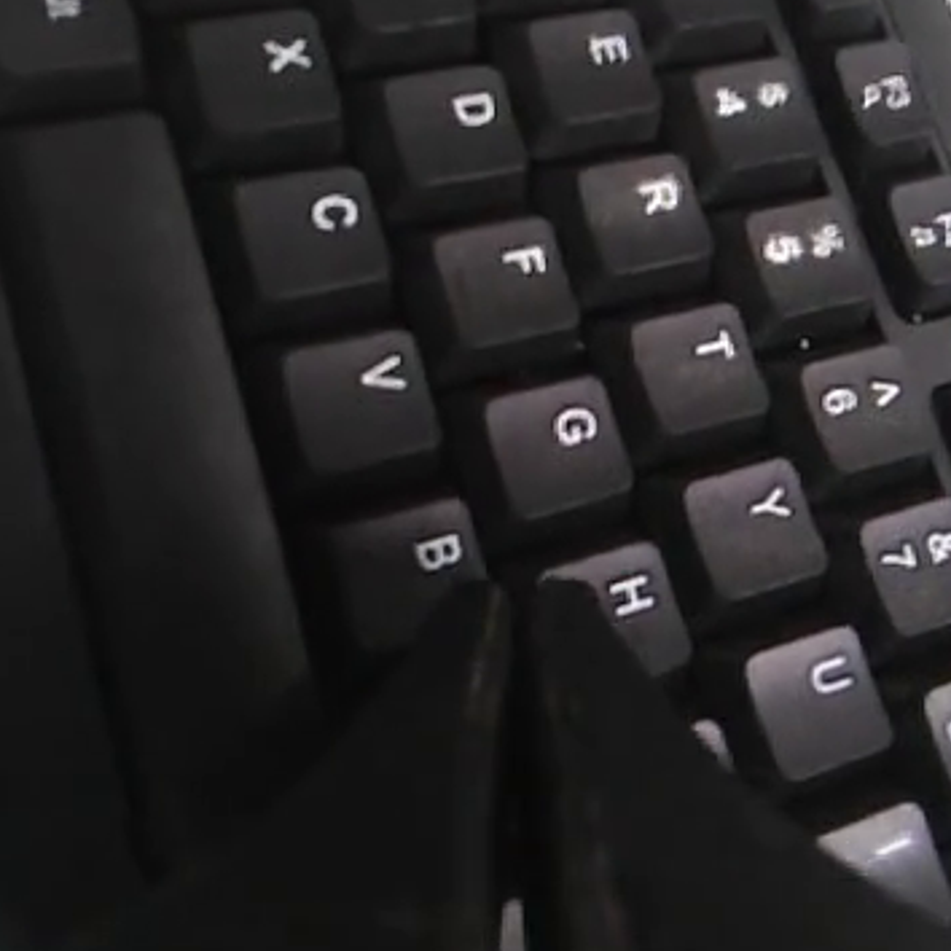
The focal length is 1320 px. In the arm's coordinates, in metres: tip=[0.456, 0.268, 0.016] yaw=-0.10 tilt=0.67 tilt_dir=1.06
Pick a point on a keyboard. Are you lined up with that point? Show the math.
Keyboard: at (331, 202)
Spot straight below the gripper: (481, 745)
Gap right in the image: about -0.017 m
Gap up in the image: about 0.055 m
Image right, in the arm's axes = (cos(yaw), sin(yaw)) = (cos(-0.10), sin(-0.10)) = (0.995, -0.100)
Image up, in the arm's axes = (-sin(yaw), cos(yaw)) = (0.100, 0.995)
Move = gap right * image right + gap up * image up = -0.017 * (0.995, -0.100) + 0.055 * (0.100, 0.995) = (-0.011, 0.056) m
Goal = tip + move = (0.456, 0.268) + (-0.011, 0.056) = (0.445, 0.324) m
Length of the move = sqrt((-0.011)^2 + 0.056^2) = 0.057 m
Lined up (within 0.02 m)? 0.057 >= 0.02, so no
